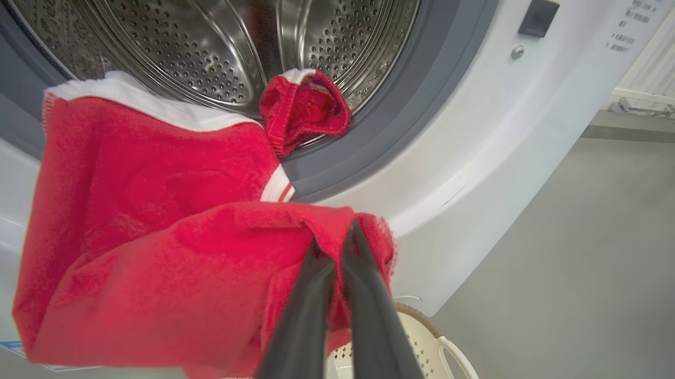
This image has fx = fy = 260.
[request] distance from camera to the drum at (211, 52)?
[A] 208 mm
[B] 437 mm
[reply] B
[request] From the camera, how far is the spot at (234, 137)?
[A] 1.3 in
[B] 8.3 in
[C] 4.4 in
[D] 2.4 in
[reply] B
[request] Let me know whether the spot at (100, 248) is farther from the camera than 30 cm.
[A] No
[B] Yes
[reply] A
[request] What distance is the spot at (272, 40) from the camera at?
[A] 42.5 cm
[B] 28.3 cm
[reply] A
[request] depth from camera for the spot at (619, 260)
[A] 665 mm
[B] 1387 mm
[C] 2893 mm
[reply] A
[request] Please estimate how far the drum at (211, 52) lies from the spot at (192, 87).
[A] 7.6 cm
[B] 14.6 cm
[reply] A
